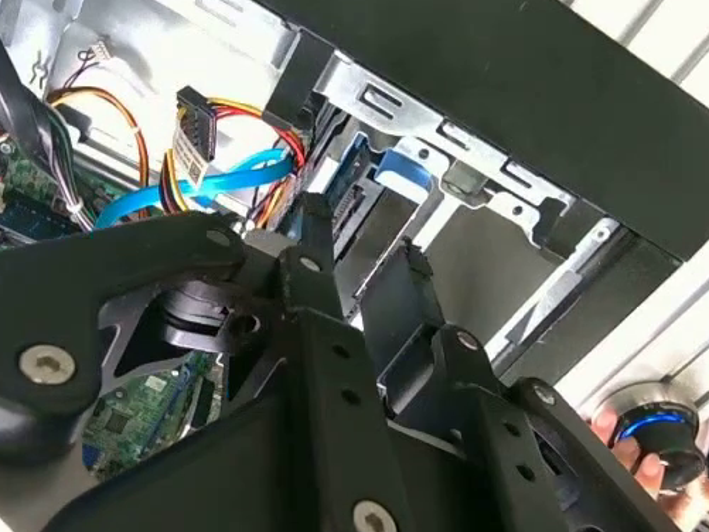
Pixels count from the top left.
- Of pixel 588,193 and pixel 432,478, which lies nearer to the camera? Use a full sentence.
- Between pixel 588,193 and pixel 432,478, the lens is nearest to pixel 432,478.
